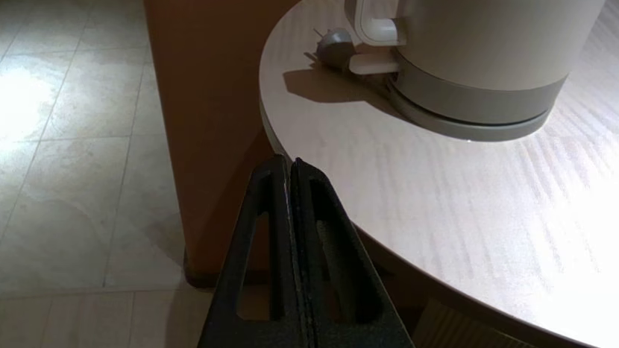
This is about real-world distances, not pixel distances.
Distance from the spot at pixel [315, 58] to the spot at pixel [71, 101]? 155.7 centimetres
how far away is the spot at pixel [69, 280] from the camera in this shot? 118.6 centimetres
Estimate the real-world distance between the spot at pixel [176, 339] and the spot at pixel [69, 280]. 34.4 centimetres
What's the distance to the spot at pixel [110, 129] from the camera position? 165.1 centimetres
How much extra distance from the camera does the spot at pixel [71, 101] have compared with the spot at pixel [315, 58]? 125.0 centimetres
